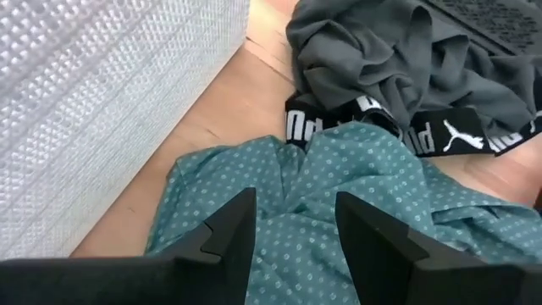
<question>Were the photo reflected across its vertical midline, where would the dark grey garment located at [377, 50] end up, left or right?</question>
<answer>Left</answer>
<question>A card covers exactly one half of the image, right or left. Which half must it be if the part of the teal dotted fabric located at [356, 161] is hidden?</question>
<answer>Right</answer>
